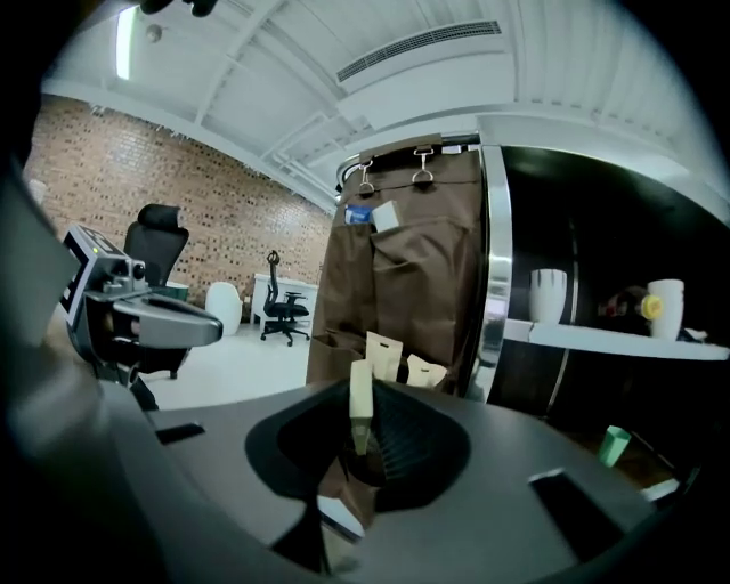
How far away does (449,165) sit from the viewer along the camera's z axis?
219 millimetres

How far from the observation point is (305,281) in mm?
3198

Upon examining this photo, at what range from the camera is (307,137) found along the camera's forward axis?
5.892ft

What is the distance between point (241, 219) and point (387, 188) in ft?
9.021

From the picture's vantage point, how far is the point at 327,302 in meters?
0.299

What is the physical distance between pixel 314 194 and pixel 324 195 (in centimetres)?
20.4

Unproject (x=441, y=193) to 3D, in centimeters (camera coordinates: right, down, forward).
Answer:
(11.5, -14.4, 22.3)

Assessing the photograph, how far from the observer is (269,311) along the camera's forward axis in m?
1.993

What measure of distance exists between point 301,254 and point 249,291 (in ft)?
3.747

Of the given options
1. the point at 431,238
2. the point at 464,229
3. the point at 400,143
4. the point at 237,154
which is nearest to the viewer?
the point at 431,238

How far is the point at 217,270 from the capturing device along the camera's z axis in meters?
1.958

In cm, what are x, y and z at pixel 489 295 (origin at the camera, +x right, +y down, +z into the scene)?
(13.3, 0.6, 16.0)

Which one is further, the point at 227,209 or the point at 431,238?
the point at 227,209

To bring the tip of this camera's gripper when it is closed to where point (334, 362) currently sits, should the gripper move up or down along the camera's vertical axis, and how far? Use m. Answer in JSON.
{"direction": "down", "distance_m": 0.065}

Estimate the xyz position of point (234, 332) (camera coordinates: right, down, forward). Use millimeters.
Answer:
(-1605, 521, 1804)

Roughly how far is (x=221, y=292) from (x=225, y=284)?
0.150 meters

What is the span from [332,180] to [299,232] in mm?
1101

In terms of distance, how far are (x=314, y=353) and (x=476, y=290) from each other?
272 millimetres

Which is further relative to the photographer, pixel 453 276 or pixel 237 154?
pixel 237 154

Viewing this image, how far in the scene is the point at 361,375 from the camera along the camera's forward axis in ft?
0.327

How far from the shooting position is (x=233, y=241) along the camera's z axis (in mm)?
2082

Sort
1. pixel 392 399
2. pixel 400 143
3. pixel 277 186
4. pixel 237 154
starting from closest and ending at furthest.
pixel 392 399, pixel 400 143, pixel 237 154, pixel 277 186

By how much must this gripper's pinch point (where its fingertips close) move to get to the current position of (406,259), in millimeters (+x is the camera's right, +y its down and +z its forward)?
(52, -86, 74)

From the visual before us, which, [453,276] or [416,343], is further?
[416,343]

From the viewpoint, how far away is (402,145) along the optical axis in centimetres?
23.8

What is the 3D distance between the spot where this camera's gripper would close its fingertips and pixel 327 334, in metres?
0.211

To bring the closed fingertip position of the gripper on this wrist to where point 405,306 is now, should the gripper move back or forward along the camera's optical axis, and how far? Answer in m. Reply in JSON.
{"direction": "forward", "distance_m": 0.095}
